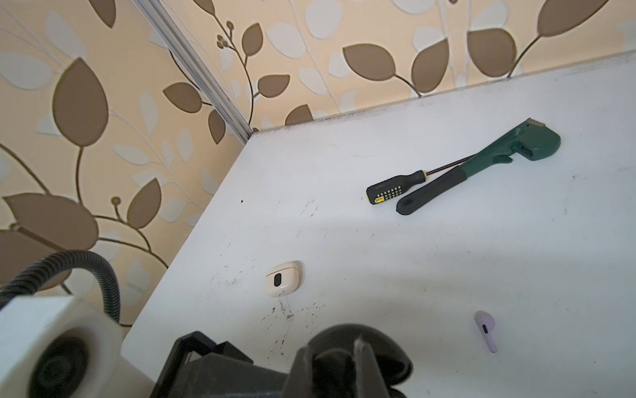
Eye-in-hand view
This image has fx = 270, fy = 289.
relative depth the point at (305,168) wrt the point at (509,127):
17.8 centimeters.
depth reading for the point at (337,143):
58.6 centimeters.
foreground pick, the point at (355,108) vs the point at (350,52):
The point at (350,52).
